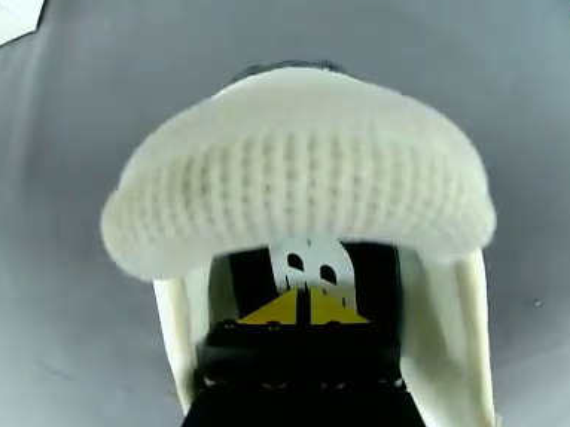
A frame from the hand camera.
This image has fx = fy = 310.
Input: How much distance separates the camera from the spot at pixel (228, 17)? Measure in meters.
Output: 0.128 m
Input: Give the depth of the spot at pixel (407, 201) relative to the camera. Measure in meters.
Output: 0.050 m
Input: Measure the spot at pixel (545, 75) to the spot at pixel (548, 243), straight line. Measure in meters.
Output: 0.103 m
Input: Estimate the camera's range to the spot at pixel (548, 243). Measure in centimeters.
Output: 13.8 cm
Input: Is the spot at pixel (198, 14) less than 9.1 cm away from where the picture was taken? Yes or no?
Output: No
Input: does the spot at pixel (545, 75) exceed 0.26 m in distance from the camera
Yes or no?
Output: No
